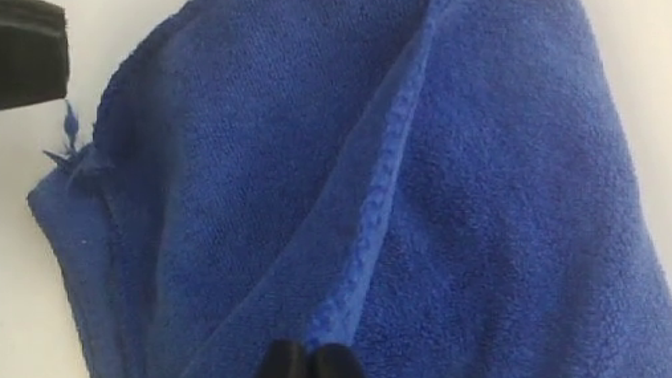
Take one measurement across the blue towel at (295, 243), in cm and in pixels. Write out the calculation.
True span ≈ 17.3 cm
Edge pixels: (74, 313), (625, 141)
Span in pixels = √((625 − 74)² + (313 − 141)²) = 577 px
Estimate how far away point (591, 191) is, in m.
0.167
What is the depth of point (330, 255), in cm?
15.9
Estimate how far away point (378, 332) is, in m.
0.175
